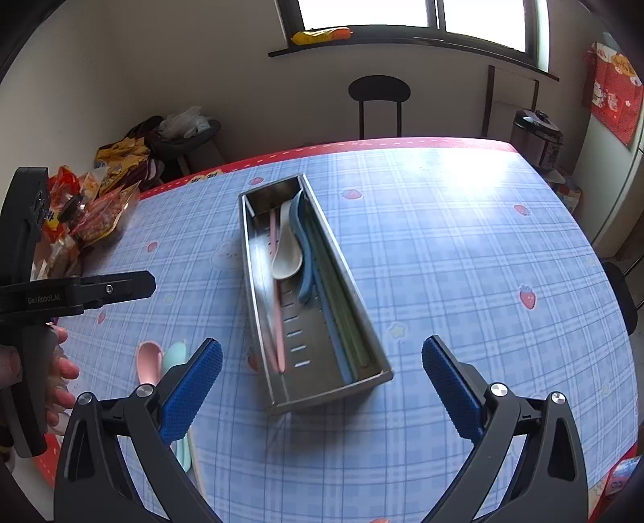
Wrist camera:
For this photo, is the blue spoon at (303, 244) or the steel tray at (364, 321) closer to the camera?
the steel tray

